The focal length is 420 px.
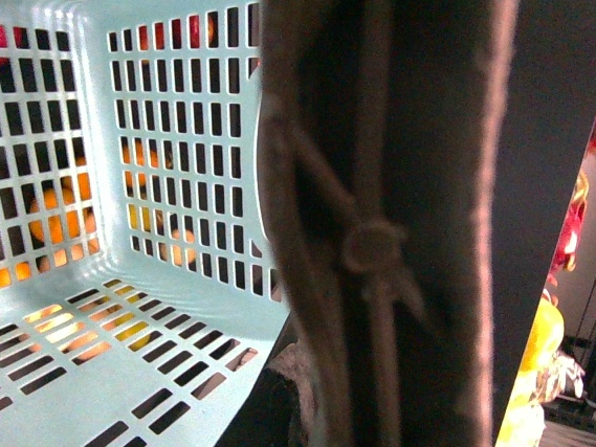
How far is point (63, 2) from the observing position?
0.28 meters

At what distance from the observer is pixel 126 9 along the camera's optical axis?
0.922 feet

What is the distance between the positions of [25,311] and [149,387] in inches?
4.97

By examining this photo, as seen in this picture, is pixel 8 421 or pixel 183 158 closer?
pixel 8 421

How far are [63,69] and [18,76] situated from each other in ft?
0.11

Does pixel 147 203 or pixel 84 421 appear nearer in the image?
pixel 84 421

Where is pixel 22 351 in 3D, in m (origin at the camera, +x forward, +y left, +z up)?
(0.270, 0.182, -0.085)

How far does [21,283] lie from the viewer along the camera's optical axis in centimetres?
30.5

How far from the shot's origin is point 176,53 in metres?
0.28

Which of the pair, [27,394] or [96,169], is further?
[96,169]

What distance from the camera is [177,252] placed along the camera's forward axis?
0.34 m

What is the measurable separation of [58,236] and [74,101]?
0.11m

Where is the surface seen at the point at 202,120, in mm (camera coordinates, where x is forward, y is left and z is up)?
(293, 67, 73)

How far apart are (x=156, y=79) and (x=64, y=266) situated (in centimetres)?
16.8

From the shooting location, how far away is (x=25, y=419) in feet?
0.73

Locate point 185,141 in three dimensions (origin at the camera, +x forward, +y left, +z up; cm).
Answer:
(30.5, 8.3, 6.0)

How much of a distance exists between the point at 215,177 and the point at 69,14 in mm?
155

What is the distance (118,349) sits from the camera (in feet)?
0.92

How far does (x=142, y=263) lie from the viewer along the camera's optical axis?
0.36 m

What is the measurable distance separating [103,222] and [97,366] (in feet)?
0.44

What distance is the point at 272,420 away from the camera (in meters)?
0.08
